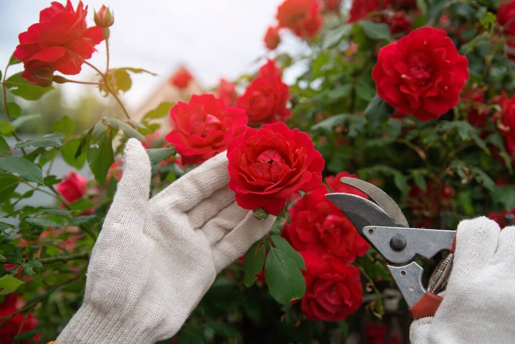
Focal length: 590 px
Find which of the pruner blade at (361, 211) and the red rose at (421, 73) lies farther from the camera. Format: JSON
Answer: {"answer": "red rose"}
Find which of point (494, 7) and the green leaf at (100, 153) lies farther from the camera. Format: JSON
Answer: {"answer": "point (494, 7)"}
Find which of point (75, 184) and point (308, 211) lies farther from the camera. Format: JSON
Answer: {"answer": "point (75, 184)"}
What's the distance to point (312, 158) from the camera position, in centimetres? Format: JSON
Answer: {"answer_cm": 44.8}
